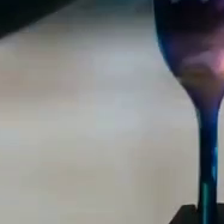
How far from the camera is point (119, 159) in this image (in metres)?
0.211

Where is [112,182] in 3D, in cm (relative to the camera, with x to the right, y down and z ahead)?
(0.0, 3.8, 20.9)

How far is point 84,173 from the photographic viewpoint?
0.693 feet

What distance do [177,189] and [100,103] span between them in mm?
63

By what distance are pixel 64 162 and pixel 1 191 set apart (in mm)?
36

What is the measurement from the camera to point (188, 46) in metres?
0.096

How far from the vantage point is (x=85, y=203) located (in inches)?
8.24

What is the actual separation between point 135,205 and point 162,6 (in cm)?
13.5

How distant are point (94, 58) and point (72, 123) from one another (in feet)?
0.122

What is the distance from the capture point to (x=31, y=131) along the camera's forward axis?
0.216 metres

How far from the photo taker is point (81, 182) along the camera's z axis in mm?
211

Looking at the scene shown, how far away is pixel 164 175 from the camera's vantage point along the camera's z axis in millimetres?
208

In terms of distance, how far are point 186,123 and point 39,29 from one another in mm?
94

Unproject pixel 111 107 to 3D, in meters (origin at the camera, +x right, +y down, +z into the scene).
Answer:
(0.000, -0.002, 0.214)

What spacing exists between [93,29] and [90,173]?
7.7 cm

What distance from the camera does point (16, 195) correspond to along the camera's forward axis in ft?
0.698

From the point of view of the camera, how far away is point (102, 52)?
0.714ft

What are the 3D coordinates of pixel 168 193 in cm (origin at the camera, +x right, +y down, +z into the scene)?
(3.1, 4.4, 20.6)
